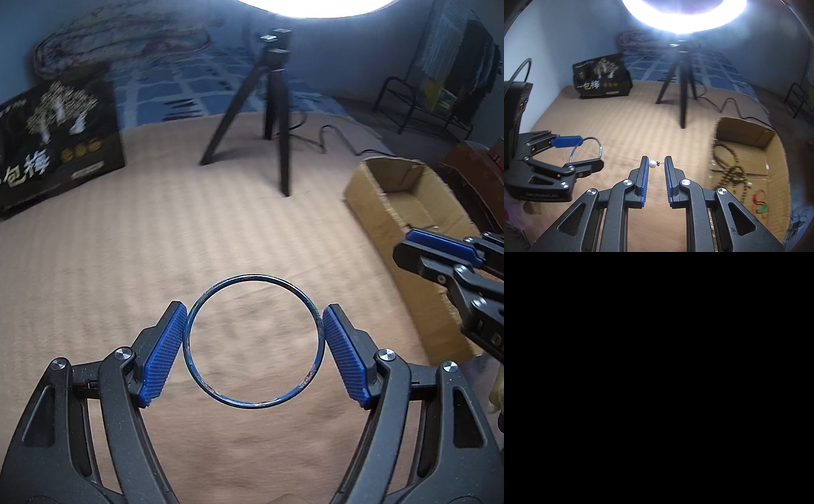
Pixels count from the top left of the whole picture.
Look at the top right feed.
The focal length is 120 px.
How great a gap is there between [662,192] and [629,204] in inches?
5.39

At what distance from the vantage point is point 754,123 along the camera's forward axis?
0.607 ft

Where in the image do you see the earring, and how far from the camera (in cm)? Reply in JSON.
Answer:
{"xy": [652, 163], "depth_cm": 12.2}

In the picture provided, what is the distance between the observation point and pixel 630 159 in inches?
9.19

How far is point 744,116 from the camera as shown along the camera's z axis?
0.29 m

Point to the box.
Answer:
(775,155)

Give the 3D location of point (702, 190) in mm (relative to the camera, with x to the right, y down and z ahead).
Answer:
(31, 42, 69)

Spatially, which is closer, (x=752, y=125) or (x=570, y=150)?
(x=752, y=125)

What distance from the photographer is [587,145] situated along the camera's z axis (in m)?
0.26

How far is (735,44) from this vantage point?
90.3 centimetres

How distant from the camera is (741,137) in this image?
0.708 ft

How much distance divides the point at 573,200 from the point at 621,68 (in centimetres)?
38.6

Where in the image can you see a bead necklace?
(729, 170)

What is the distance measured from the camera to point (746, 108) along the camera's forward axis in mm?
323

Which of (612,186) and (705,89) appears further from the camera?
(705,89)

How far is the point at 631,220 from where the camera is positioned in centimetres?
15.2

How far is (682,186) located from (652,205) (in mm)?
132

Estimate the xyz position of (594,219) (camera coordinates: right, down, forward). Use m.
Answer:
(-0.037, 0.055, 0.049)

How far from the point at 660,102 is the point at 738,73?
24.40 inches

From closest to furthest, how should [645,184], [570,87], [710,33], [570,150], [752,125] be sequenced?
1. [645,184]
2. [752,125]
3. [570,150]
4. [570,87]
5. [710,33]
